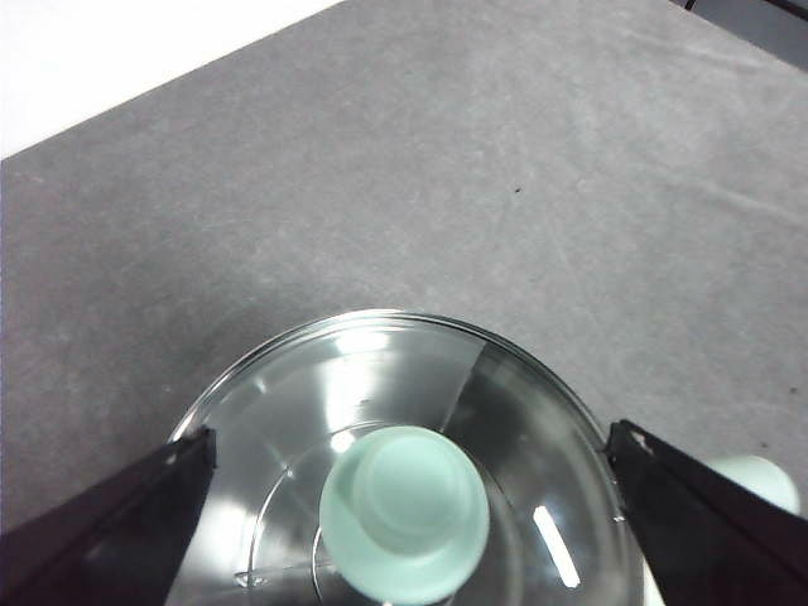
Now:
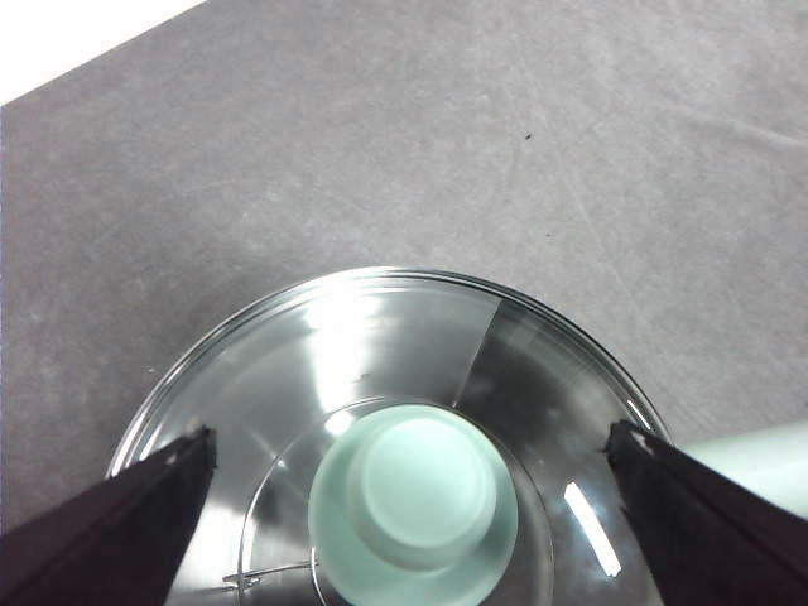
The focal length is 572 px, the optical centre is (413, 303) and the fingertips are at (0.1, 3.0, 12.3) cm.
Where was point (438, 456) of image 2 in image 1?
[428, 465]
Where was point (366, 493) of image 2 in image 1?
[370, 490]
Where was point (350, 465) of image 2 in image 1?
[356, 468]
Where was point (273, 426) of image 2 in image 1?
[285, 440]
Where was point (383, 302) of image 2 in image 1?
[384, 339]
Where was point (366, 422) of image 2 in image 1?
[367, 438]
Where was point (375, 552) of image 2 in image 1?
[374, 539]
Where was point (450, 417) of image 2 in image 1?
[438, 436]
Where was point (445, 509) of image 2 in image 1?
[432, 506]
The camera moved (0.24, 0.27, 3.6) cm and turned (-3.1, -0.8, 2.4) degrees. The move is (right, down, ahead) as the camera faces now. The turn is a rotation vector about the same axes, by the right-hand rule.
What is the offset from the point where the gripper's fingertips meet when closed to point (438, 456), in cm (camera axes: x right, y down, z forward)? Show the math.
Match in image 1: (428, 465)
Lens distortion: small
Corrected for the turn = (428, 465) rotated by (3.1, 0.8, -2.4) degrees = (442, 431)
Parallax in y = 431 - 456 = -25 px
Pixels from centre = 431 - 303 = 128 px
Depth = (focal length * move down - pixels from centre * move ahead) / parallax = (572 * 0.27 - 128 * 3.6) / (-25) = (154.44 - 460.8) / (-25) = -306.36 / (-25) = 12.3 cm
Right of the camera = (x - centre x) * depth / focal length = (438 - 413) * 12.3 / 572 = 0.5 cm
Down from the camera = (y - centre y) * depth / focal length = (456 - 303) * 12.3 / 572 = 3.3 cm
Offset = (right, down, depth) - fingertips = (0.5, 3.3, 12.3) - (0.1, 3.0, 12.3) = (0.4, 0.3, 0.0) cm
Between the fingers? yes
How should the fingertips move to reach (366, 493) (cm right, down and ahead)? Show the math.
Match in image 1: (370, 490)
Lens distortion: small
Corrected for the turn = (370, 490) rotated by (3.1, 0.8, -2.4) degrees = (386, 458)
Parallax in y = 458 - 493 = -35 px
Pixels from centre = 458 - 303 = 155 px
Depth = (focal length * move down - pixels from centre * move ahead) / parallax = (572 * 0.27 - 155 * 3.6) / (-35) = (154.44 - 558) / (-35) = -403.56 / (-35) = 11.5 cm
Right of the camera = (x - centre x) * depth / focal length = (366 - 413) * 11.5 / 572 = -0.9 cm
Down from the camera = (y - centre y) * depth / focal length = (493 - 303) * 11.5 / 572 = 3.8 cm
Offset = (right, down, depth) - fingertips = (-0.9, 3.8, 11.5) - (0.1, 3.0, 12.3) = (-1.0, 0.8, -0.8) cm
Between the fingers? yes
